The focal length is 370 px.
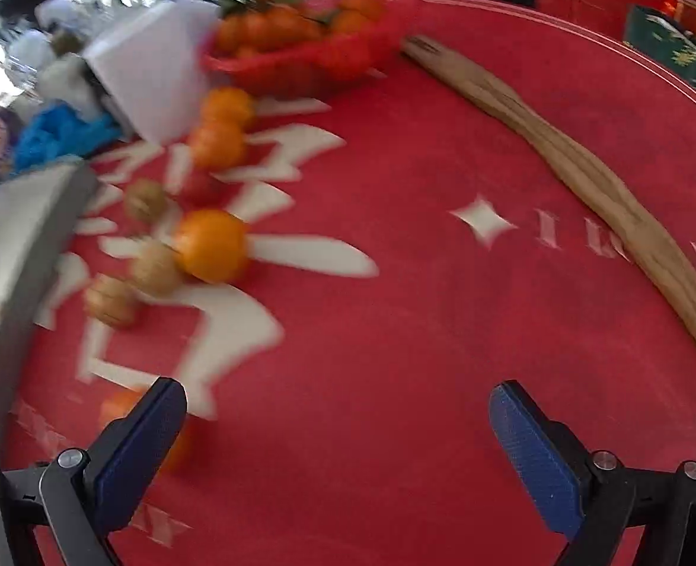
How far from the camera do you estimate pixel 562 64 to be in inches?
8.46

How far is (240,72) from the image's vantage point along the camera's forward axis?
0.664ft

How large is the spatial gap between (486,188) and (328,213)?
0.082 metres

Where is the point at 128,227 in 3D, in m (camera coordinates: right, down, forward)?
(-0.147, -0.037, 0.213)

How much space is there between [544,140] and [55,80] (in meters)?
0.402

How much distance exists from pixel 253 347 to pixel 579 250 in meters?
0.157

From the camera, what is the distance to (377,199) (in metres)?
0.182

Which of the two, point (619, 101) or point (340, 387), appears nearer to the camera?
point (340, 387)

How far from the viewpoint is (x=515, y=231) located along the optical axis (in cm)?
15.8

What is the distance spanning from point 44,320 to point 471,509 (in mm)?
281

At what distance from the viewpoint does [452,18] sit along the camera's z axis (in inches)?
10.66

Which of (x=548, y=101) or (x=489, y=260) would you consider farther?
(x=548, y=101)

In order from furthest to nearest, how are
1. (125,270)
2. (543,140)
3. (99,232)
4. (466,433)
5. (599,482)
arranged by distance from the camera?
(99,232) > (125,270) > (543,140) > (466,433) > (599,482)

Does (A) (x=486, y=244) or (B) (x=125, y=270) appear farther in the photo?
(B) (x=125, y=270)

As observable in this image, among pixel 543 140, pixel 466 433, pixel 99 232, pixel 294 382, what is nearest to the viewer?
pixel 466 433

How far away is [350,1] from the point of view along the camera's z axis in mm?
226

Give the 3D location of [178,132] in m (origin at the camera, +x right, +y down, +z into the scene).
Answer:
(-0.132, -0.118, 0.246)

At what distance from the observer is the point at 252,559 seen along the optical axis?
0.370 ft

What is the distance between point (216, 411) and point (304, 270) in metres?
0.076

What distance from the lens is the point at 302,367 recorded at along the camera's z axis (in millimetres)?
148

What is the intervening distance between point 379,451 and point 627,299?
12.8 centimetres

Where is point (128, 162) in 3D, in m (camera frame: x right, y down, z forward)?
(-0.182, -0.100, 0.253)

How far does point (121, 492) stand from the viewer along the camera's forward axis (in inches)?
2.47
